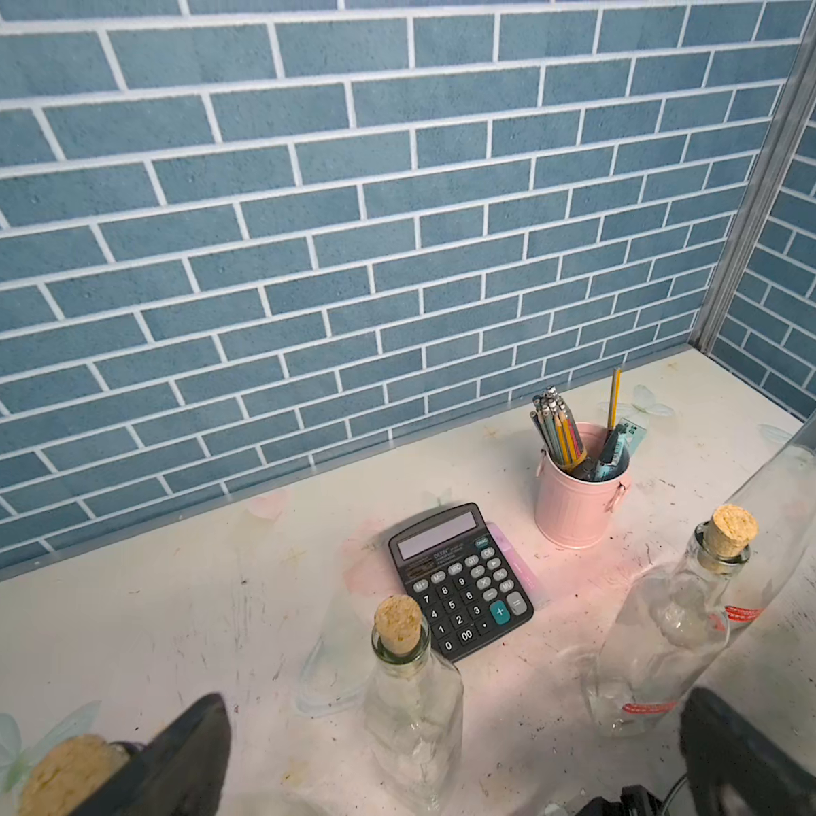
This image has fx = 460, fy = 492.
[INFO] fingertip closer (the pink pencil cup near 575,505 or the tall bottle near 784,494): The tall bottle
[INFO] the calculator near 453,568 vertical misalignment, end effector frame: 10.6 inches down
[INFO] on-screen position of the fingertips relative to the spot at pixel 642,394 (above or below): Below
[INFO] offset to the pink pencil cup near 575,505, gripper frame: 5.4 inches right, 8.3 inches down, 14.4 inches forward
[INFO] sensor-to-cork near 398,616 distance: 8.9 inches
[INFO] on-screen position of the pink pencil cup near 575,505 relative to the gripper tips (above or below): Above
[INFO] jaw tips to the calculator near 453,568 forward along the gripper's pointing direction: 13.2 inches
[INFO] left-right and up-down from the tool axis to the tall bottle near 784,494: 9.8 inches right, 4.0 inches down
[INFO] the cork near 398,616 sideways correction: 1.1 inches left
